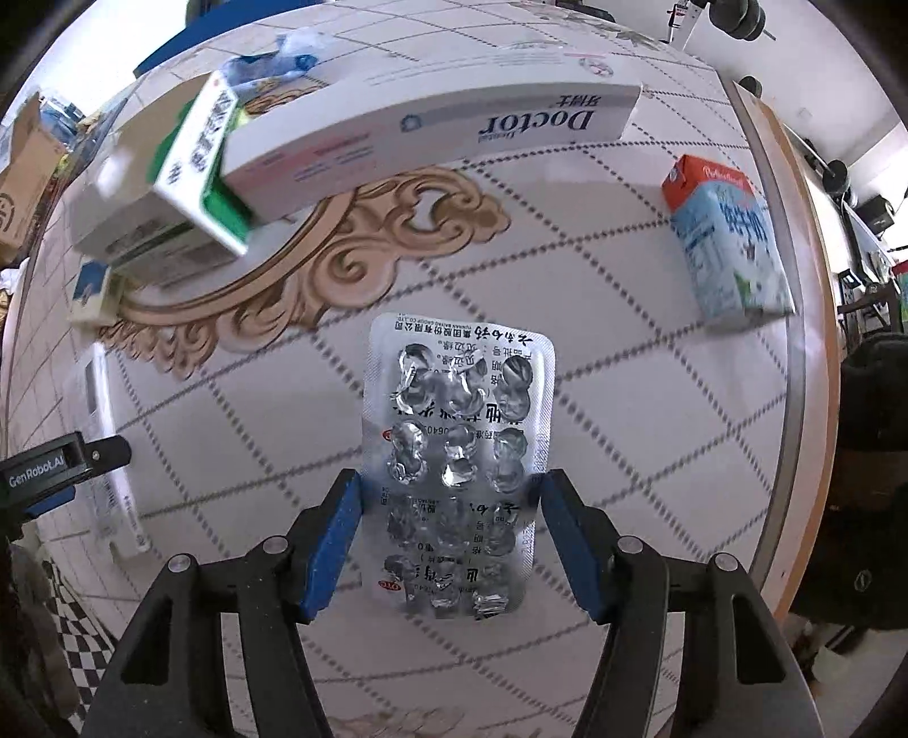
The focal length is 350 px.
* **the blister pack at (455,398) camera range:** 4.3 inches.
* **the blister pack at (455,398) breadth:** 2.2 inches.
